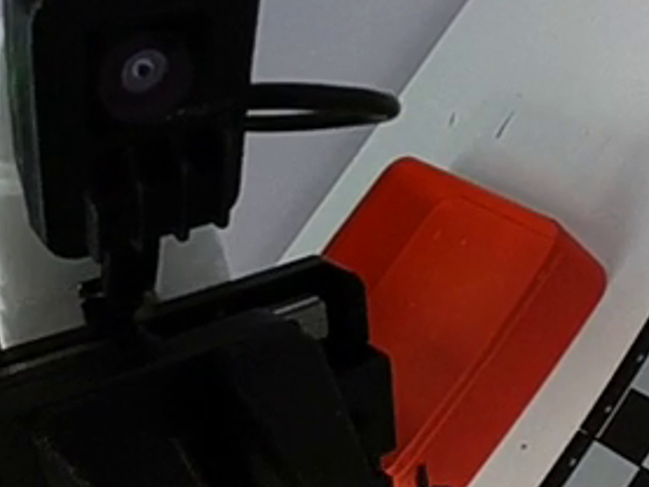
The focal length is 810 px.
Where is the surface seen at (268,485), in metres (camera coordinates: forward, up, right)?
(0.128, -0.040, -0.009)

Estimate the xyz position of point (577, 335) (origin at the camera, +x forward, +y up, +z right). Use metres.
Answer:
(0.458, -0.057, 0.147)

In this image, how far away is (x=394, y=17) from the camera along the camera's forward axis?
729 millimetres

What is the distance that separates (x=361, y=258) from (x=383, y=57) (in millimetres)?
232

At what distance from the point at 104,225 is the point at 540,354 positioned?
1.198ft

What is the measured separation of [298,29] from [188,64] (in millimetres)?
598

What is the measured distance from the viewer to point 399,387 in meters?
0.538

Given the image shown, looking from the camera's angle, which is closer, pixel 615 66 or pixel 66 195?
pixel 66 195

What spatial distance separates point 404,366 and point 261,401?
418 millimetres

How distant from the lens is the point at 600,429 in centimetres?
39.8

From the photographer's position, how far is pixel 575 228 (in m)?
0.502

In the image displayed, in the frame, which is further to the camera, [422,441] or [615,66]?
[615,66]

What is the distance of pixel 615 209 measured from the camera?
483 millimetres

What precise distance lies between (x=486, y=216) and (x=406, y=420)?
0.506ft

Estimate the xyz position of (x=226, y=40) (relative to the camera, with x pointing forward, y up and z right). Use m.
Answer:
(0.116, 0.030, -0.015)

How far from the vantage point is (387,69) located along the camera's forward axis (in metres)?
0.743

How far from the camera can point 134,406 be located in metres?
0.133

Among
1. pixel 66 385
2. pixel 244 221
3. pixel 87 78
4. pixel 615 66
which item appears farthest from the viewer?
pixel 244 221

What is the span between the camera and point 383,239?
1.970 feet

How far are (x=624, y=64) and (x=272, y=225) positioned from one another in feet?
1.124

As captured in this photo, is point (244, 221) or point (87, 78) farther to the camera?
point (244, 221)

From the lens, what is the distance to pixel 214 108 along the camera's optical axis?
4.87 inches

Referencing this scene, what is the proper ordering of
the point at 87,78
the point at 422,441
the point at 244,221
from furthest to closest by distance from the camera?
1. the point at 244,221
2. the point at 422,441
3. the point at 87,78
